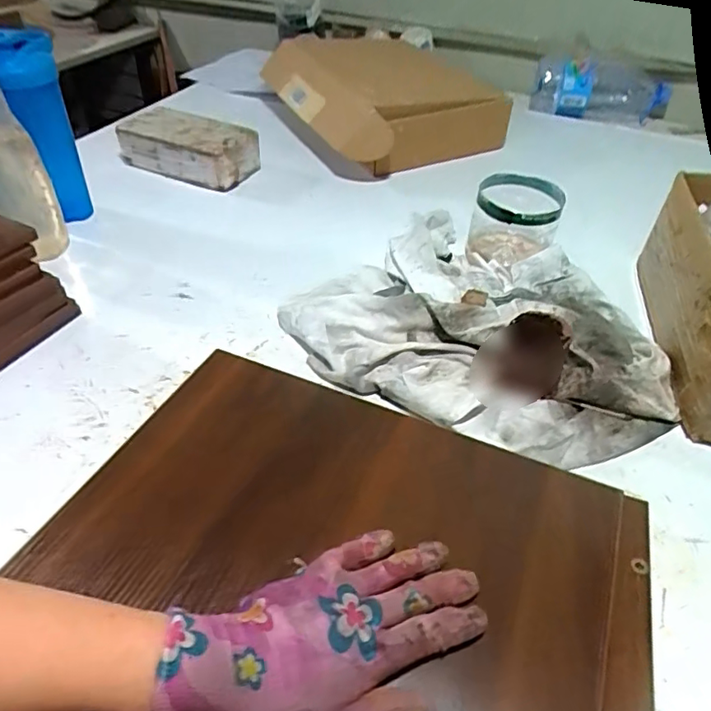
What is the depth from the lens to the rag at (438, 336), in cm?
60.8
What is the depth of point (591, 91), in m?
1.036
